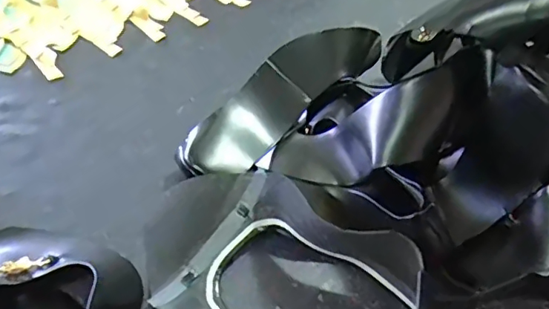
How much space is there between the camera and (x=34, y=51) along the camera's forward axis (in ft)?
2.379

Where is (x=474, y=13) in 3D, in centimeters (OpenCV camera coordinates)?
(15.0, -10.5, 39.2)

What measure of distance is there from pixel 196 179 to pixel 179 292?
10.6 cm

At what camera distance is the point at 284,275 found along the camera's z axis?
46.7 centimetres

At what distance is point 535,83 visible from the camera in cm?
38.8

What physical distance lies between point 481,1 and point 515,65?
55 millimetres

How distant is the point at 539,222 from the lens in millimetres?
404

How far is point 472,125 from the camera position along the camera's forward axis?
0.464m

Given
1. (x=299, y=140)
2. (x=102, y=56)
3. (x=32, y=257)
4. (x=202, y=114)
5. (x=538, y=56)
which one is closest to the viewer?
(x=538, y=56)

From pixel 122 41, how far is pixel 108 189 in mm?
292

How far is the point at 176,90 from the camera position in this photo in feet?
2.175

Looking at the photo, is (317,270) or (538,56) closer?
(538,56)

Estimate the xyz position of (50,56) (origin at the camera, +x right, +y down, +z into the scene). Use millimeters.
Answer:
(-304, -132, 709)

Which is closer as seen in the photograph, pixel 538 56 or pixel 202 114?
pixel 538 56

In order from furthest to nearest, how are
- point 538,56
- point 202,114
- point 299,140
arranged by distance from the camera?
point 202,114
point 299,140
point 538,56

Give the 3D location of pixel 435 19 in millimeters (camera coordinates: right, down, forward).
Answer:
(124, -103, 402)

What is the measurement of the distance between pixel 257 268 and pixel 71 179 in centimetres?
22.8

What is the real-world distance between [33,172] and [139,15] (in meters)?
0.336

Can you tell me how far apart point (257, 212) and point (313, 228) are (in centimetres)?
7.9

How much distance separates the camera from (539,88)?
1.267 feet

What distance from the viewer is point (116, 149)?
59.1 centimetres

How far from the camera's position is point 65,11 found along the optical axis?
2.621 feet

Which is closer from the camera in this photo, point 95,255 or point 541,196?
point 541,196
